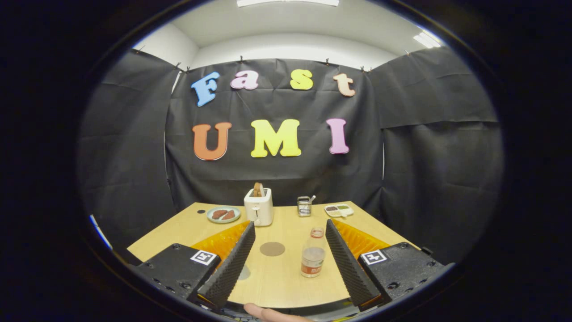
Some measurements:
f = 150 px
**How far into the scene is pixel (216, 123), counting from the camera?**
Roughly 96.4cm

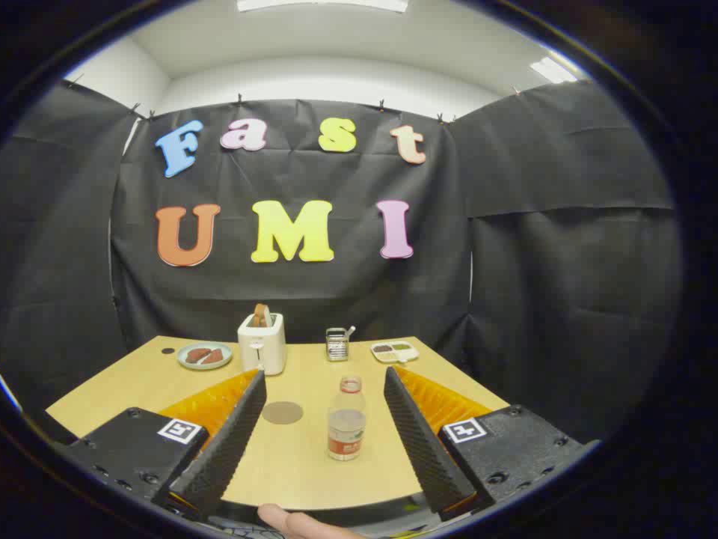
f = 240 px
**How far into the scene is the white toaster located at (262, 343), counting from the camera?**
Roughly 59.1cm

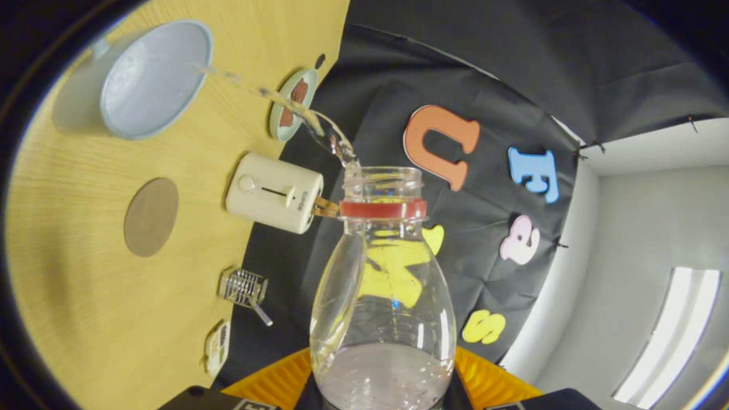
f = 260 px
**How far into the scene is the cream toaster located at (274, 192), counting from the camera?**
Roughly 41.2cm

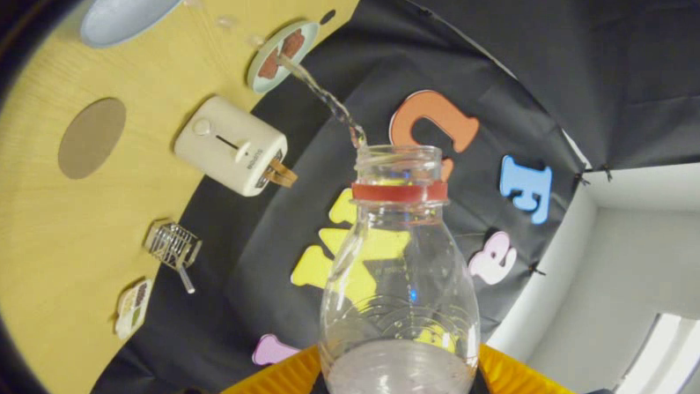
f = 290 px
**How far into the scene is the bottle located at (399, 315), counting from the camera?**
Roughly 7.5cm

